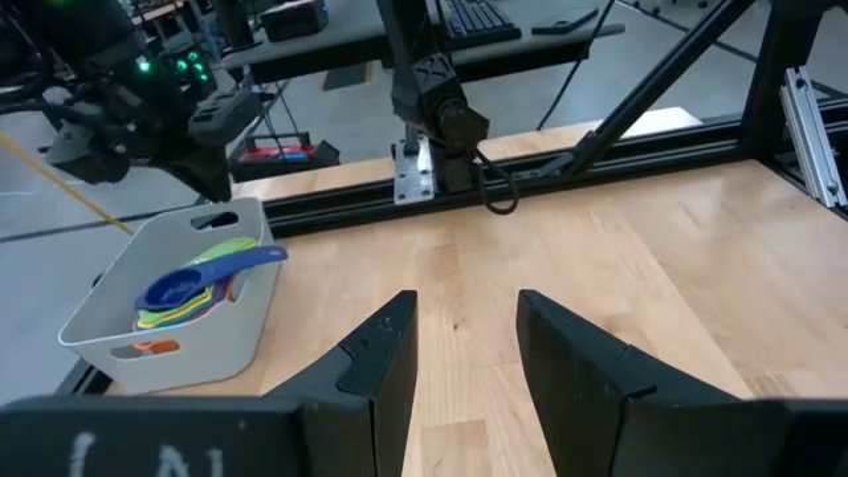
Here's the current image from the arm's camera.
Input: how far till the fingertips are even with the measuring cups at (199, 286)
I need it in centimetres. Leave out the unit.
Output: 24.2
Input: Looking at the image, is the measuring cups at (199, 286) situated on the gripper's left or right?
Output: left
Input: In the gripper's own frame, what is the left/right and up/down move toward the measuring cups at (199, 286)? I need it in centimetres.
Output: left by 21.2, down by 10.9
